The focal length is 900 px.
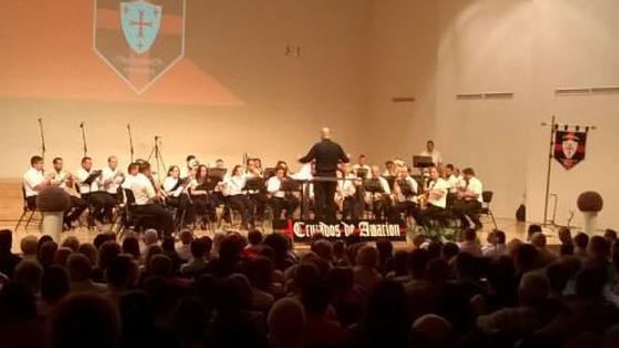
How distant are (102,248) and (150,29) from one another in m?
12.6

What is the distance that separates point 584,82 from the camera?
49.7 ft

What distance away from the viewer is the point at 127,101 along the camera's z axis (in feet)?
60.5

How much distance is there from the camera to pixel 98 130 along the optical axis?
18163mm

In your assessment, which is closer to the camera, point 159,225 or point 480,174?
point 159,225

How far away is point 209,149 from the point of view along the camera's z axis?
63.3 feet

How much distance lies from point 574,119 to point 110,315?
43.3ft

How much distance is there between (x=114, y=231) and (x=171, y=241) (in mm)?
6542

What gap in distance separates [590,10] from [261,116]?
25.1 ft

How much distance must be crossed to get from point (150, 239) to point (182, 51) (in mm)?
10919

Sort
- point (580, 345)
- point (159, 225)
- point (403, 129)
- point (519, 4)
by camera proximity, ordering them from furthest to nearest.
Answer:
1. point (403, 129)
2. point (519, 4)
3. point (159, 225)
4. point (580, 345)

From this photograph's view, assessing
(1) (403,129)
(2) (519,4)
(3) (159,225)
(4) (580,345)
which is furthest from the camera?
(1) (403,129)

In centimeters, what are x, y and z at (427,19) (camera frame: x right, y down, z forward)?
(252, -331, 1940)

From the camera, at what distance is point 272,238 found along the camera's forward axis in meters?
7.61

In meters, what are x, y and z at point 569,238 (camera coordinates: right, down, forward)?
(2.32, 0.58, 8.10)

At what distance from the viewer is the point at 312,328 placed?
451cm

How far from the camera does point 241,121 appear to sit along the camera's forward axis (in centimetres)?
1973

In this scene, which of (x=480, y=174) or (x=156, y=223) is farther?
(x=480, y=174)

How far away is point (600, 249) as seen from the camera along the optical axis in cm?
756

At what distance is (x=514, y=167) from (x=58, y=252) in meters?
12.0

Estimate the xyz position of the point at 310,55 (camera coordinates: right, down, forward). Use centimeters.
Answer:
(1, -268, 2045)

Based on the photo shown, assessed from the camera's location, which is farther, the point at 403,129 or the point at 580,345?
the point at 403,129

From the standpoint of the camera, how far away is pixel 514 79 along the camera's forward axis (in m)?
17.0
